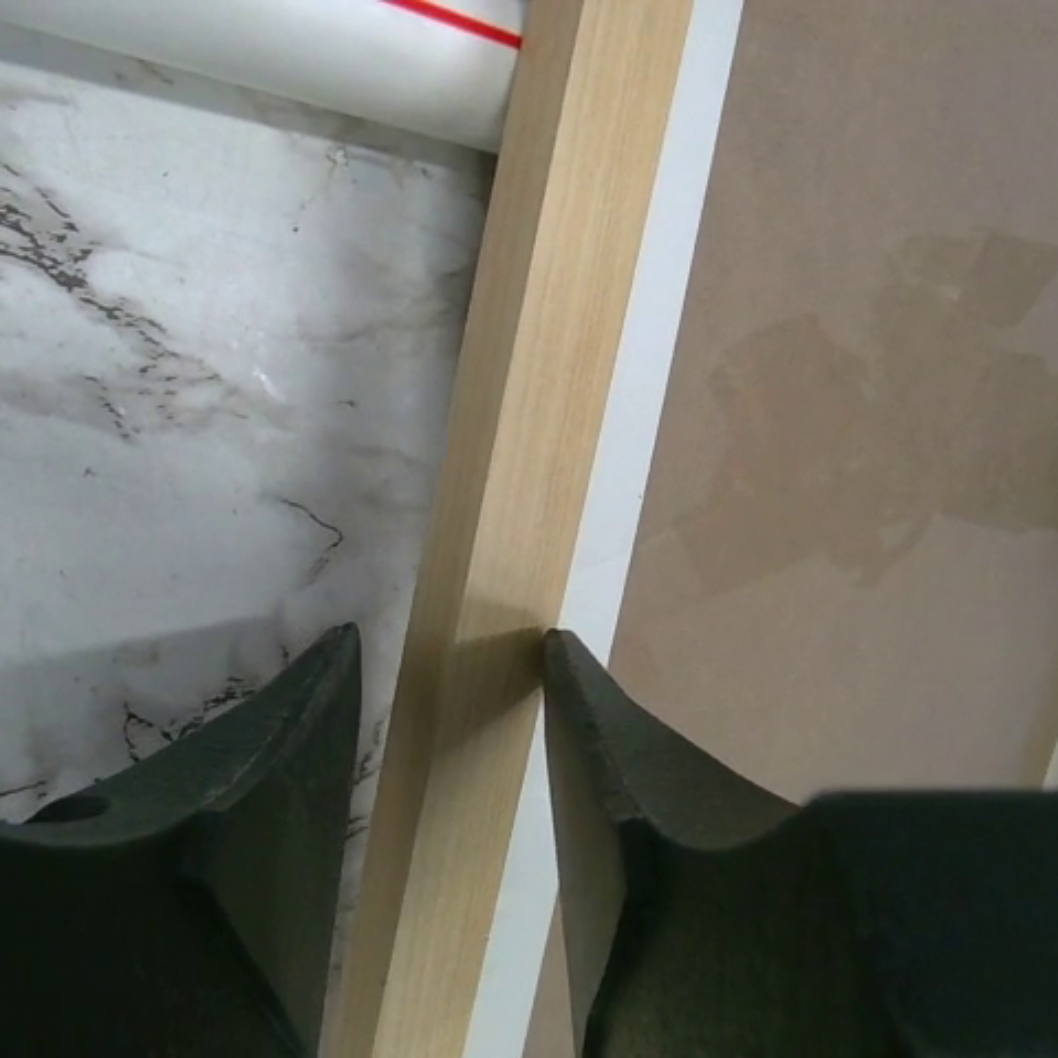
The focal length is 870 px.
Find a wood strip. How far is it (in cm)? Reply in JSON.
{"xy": [598, 67], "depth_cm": 13.2}
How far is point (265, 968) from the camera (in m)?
0.084
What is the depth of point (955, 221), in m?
0.212
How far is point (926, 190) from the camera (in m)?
0.202
